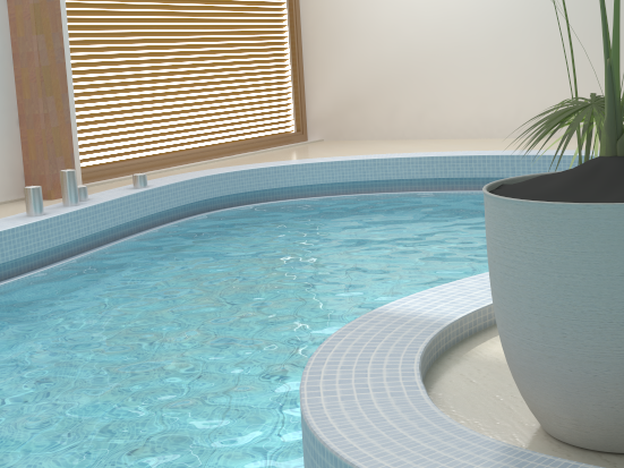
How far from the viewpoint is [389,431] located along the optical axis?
2516mm

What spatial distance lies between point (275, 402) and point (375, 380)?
3.13 ft

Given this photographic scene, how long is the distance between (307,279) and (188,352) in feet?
4.86

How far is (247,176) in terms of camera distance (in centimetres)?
897

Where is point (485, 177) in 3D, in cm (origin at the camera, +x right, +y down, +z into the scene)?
(155, -51, 899)

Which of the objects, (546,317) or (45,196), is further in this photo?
(45,196)

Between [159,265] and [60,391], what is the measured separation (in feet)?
8.22

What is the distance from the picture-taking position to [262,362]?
4308mm

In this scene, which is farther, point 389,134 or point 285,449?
point 389,134

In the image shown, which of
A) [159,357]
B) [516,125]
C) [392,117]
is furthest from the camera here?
[392,117]

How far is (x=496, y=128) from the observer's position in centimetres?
1137

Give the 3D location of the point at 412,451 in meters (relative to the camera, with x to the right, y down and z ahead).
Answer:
(0.24, 0.51, 2.38)

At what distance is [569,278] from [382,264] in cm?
383

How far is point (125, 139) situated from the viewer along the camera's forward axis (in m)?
10.1

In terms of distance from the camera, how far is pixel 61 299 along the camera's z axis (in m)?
5.72

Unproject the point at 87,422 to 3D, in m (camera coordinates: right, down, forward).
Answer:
(-0.82, 0.69, 3.70)

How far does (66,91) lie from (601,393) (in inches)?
263

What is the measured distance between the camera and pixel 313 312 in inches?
201

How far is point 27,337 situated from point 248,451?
2.02 m

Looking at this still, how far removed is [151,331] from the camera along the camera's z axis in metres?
4.92

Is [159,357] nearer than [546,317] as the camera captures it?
No

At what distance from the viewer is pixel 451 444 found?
241 centimetres

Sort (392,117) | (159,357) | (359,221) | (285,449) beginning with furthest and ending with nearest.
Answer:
(392,117) > (359,221) > (159,357) > (285,449)
